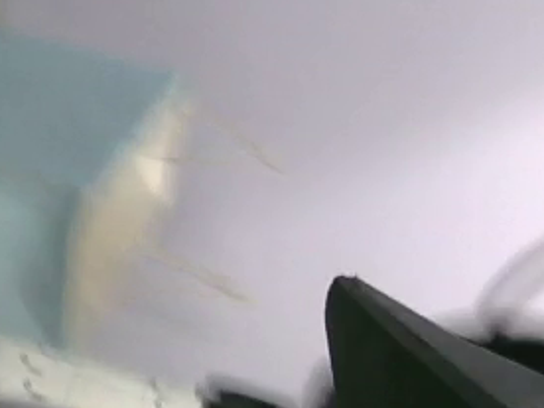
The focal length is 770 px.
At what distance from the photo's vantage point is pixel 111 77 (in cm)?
50.8

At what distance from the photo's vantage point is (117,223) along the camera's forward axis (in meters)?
0.47

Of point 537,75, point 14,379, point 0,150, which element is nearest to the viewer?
point 0,150

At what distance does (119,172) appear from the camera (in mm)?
435

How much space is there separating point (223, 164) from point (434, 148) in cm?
22.6

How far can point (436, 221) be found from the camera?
0.88 metres

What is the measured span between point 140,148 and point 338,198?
0.43m

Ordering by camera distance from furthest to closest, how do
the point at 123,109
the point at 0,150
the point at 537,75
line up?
the point at 537,75 > the point at 123,109 > the point at 0,150

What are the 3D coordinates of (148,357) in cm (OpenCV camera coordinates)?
(-15.5, 19.3, 96.1)

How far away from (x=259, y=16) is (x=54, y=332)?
49.8 cm

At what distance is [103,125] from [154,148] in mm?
70

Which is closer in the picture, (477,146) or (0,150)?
(0,150)

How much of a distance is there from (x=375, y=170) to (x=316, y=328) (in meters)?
0.20

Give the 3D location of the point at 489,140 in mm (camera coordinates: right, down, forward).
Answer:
(221, -66, 850)

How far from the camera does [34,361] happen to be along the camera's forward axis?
61.8cm

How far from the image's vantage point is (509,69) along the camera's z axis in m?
0.83

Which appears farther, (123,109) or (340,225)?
(340,225)

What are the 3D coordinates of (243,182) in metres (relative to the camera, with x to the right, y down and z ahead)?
(-0.035, -0.025, 0.886)

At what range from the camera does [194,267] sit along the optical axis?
92.0cm

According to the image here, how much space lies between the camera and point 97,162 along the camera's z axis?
40.5cm

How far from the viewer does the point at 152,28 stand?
0.85 m

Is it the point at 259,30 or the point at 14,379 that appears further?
the point at 259,30

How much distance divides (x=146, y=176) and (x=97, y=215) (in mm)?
94
